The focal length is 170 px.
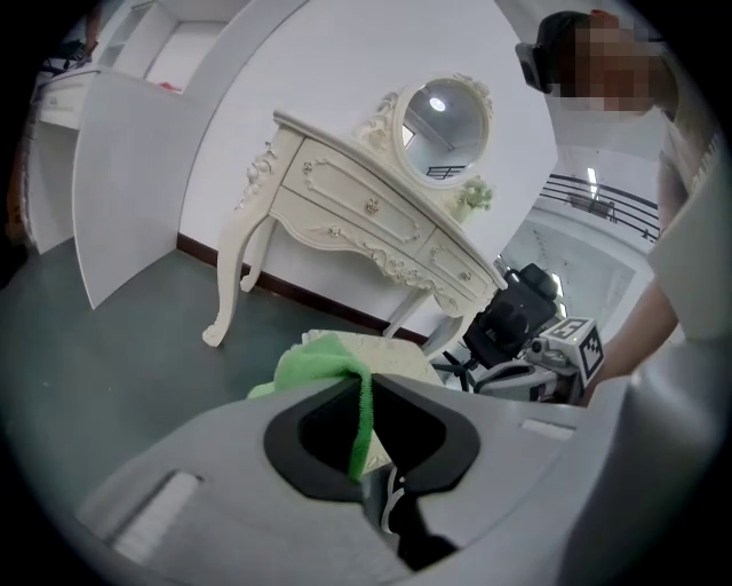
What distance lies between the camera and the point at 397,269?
516 mm

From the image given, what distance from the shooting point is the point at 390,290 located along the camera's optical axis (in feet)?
3.659

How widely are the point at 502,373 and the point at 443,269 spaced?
15.96 inches

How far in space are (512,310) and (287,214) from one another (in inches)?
64.67

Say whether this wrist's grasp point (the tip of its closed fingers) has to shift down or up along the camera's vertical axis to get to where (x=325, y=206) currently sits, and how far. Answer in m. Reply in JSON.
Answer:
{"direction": "up", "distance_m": 0.242}

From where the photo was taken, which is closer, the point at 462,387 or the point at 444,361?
the point at 462,387

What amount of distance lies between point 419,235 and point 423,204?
8.9 centimetres

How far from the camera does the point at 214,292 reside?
68.4 cm

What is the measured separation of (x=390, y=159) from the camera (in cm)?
66.7

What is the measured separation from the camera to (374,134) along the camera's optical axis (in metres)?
0.597

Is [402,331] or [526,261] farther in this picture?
[526,261]

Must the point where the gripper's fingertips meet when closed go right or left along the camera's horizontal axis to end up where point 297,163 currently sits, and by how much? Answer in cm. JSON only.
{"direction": "left", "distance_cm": 15.6}

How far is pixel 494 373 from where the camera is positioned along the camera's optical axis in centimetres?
19.5

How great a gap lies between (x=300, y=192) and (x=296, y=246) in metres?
0.557

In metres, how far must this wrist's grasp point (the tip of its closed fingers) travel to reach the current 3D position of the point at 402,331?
1.263

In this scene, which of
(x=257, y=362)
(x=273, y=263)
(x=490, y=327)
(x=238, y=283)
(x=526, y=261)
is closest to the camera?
(x=238, y=283)

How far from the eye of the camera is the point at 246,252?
0.772 meters

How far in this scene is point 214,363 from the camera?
470 mm

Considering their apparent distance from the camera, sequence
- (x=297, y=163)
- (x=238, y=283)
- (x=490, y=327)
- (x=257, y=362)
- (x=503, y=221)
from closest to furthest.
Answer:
(x=297, y=163) → (x=238, y=283) → (x=257, y=362) → (x=503, y=221) → (x=490, y=327)

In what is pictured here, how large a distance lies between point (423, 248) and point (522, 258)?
18.070 feet

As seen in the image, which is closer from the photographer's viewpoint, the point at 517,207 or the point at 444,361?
the point at 517,207

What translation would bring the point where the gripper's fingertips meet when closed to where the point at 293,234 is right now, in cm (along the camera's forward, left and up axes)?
(27.1, 18.2, 18.4)

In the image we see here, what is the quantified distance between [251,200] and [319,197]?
16.7 centimetres

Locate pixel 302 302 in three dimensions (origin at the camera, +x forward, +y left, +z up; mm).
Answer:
(1002, 389, -83)

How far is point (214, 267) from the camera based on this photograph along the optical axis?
785mm

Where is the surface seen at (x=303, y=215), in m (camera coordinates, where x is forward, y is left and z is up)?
(0.368, 0.146, 0.170)

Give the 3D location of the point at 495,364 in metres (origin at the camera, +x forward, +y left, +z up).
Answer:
(0.864, -0.795, -0.467)
